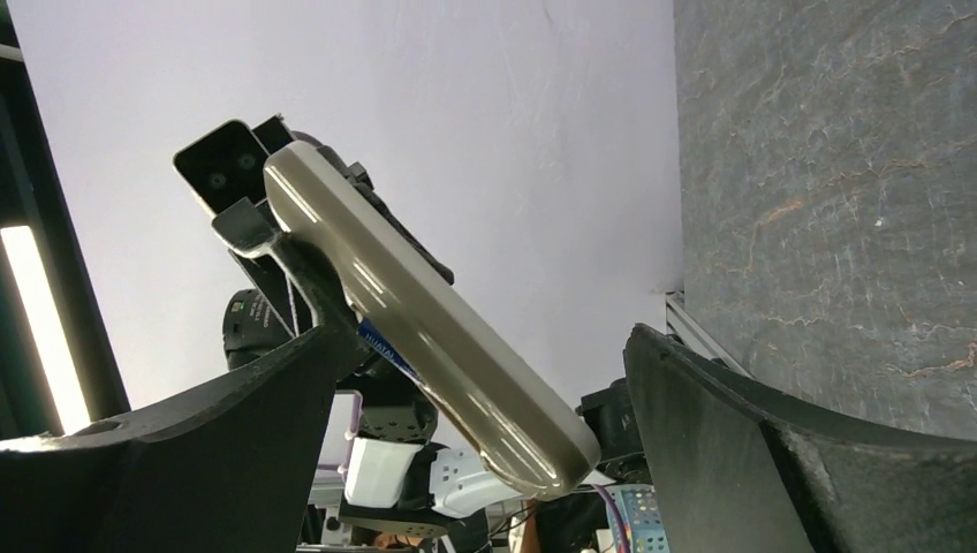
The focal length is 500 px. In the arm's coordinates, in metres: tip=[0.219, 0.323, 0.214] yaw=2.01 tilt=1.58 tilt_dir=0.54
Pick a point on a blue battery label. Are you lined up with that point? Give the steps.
Blue battery label: pixel (379, 341)
Where the gripper would land if lowered straight down: right of the image
Gap right in the image ≈ -0.010 m
Gap up in the image ≈ 0.006 m
Image right, in the arm's axes = (cos(yaw), sin(yaw)) = (cos(2.01), sin(2.01)) = (-0.425, 0.905)
Image up, in the arm's axes = (-sin(yaw), cos(yaw)) = (-0.905, -0.425)
Move = gap right × image right + gap up × image up = -0.010 × (-0.425, 0.905) + 0.006 × (-0.905, -0.425) = (-0.001, -0.012) m
Target = tip + move = (0.219, 0.323) + (-0.001, -0.012) = (0.218, 0.311) m
Distance to move = √((-0.001)² + (-0.012)²) = 0.012 m
Lined up (within 0.02 m)? 0.012 < 0.02, so yes
